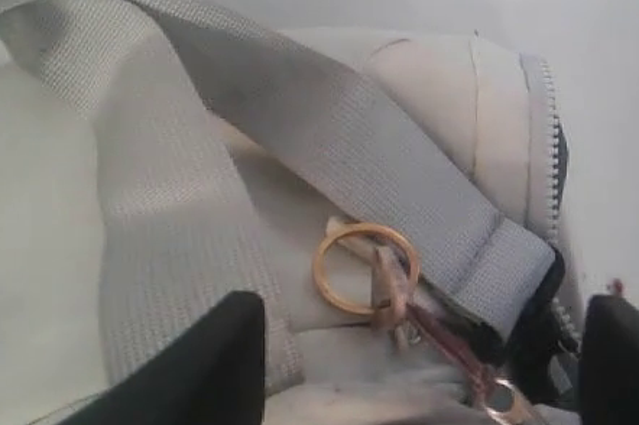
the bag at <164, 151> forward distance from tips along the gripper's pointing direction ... 0.083 m
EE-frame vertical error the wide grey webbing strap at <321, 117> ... 0.004 m up
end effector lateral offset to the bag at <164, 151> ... 0.072 m to the left
